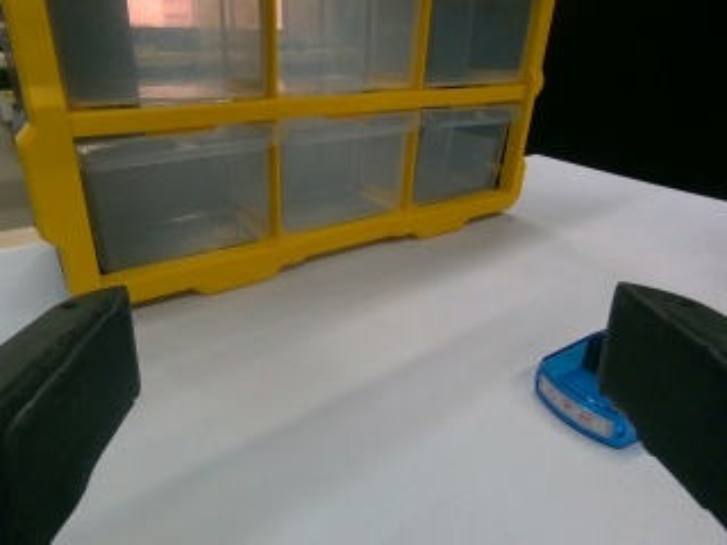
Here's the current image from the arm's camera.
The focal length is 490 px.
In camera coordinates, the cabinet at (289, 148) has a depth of 0.329 meters.
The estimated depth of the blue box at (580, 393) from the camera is 0.236 meters.
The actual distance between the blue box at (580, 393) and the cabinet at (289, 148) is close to 0.224 meters.
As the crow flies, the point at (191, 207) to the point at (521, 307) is 0.224 meters.
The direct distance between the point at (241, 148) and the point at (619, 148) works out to 0.781 meters.
